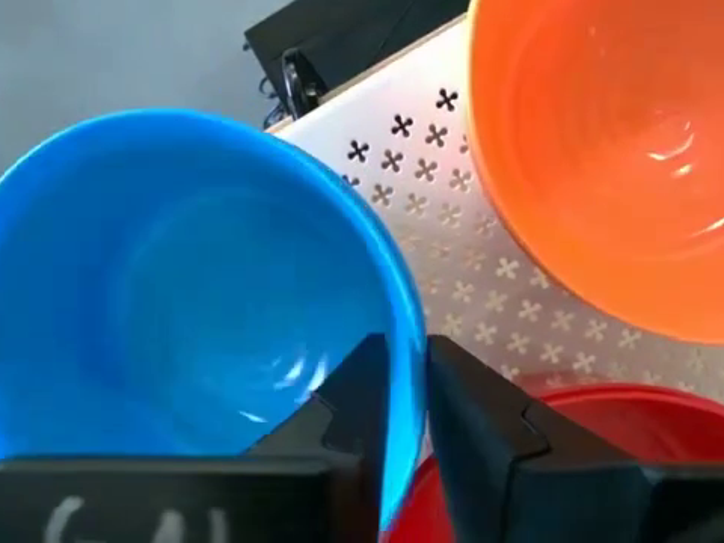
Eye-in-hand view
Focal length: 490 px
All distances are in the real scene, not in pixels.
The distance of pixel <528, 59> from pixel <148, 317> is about thirteen centimetres.
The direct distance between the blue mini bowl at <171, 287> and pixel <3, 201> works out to five centimetres.
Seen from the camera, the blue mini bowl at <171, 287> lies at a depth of fifteen centimetres.
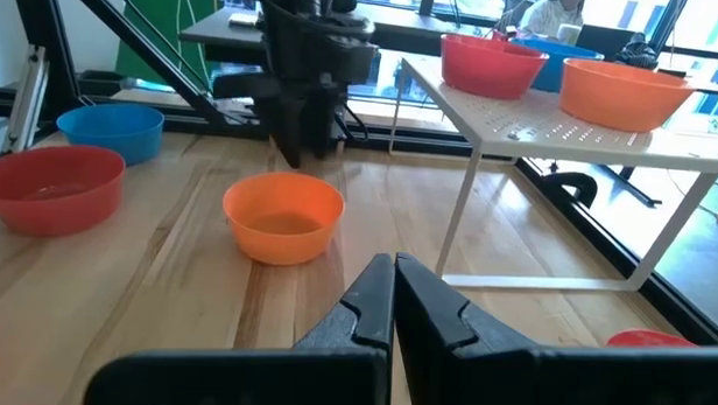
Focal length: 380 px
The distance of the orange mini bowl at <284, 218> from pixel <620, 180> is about three hundred five centimetres.
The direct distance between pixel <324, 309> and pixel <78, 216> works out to twenty-five centimetres.
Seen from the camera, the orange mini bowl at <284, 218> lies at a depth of forty-one centimetres.
